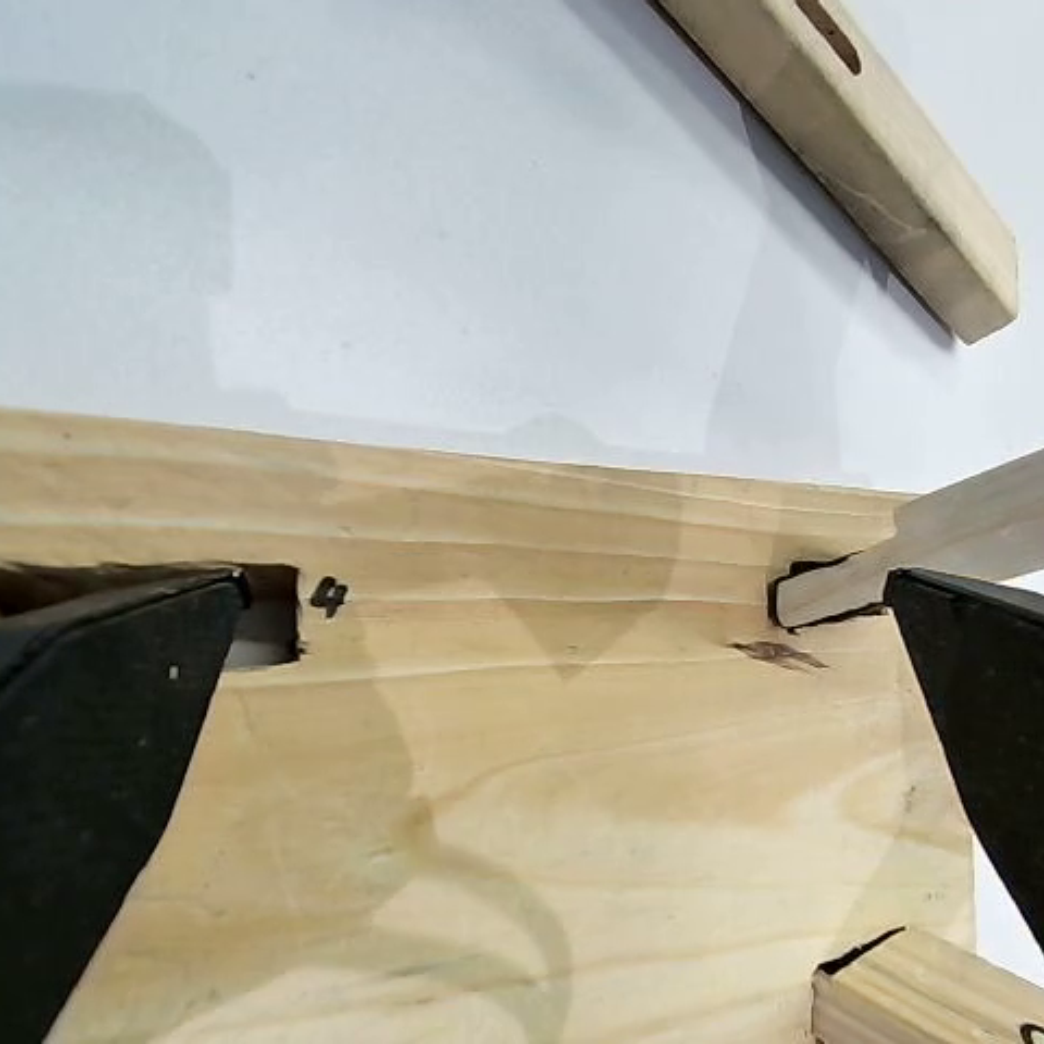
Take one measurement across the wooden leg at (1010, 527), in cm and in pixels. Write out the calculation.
Real size ~ 1.9 cm
Endpoints: (989, 473), (1028, 572)
Size in the image = sqrt((1028 - 989)**2 + (572 - 473)**2) = 106 px
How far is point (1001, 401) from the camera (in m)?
0.230
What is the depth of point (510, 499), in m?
0.121
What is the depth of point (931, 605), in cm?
8.8
